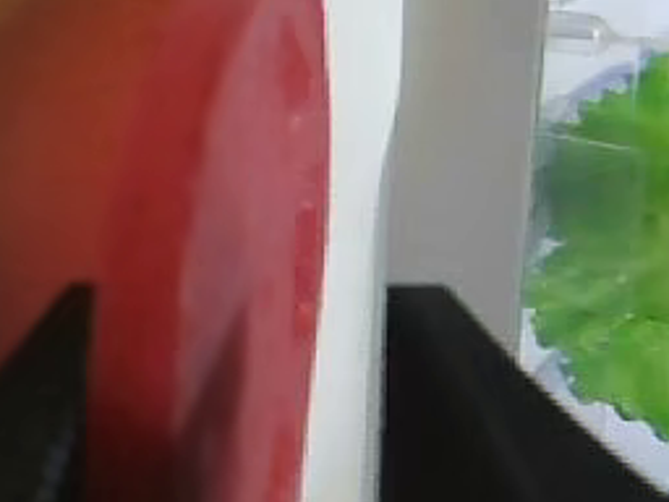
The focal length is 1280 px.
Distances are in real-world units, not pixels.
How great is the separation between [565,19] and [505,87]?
2.56 inches

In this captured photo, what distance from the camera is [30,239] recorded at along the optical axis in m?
0.113

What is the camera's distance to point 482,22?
0.222 meters

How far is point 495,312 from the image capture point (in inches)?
9.59

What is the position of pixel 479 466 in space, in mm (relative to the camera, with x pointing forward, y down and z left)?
(88, 14, -9)

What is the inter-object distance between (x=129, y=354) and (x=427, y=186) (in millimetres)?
148

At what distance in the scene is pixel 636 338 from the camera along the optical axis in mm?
325

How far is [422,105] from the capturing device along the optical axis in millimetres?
230

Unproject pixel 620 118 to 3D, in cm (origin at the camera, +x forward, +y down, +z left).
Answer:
(30.0, -3.1, -6.6)

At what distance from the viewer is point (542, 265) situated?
12.49 inches

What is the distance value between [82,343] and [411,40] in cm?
13.4

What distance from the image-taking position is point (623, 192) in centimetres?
29.8

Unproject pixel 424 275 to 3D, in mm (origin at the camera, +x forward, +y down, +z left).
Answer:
(243, 4, -17)

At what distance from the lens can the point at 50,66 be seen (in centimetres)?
11.4

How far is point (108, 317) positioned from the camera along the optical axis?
9.3 centimetres
